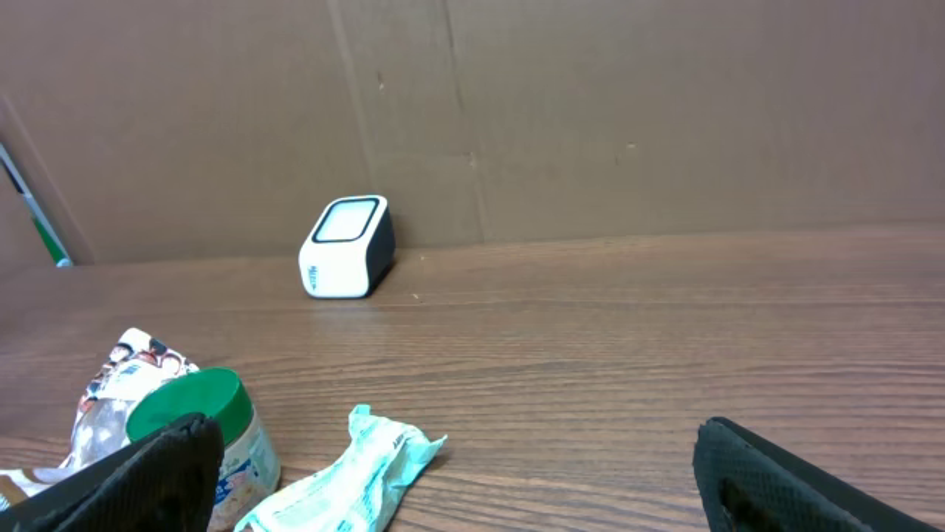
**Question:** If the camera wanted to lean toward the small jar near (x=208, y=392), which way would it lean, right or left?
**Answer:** left

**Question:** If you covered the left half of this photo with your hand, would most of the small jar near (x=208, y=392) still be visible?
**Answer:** no

